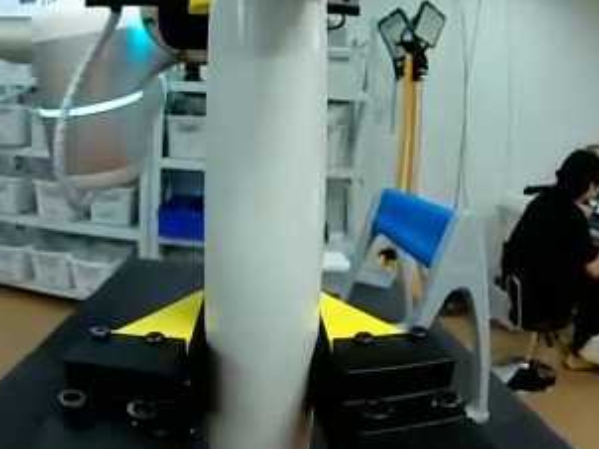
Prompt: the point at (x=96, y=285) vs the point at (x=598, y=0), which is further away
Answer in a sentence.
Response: I'd go with the point at (x=598, y=0).

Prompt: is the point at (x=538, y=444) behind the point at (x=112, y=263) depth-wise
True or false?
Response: False.

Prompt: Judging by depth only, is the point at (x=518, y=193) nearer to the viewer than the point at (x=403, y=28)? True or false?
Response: False.

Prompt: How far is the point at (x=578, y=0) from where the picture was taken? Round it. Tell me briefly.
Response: About 9 ft from the camera.

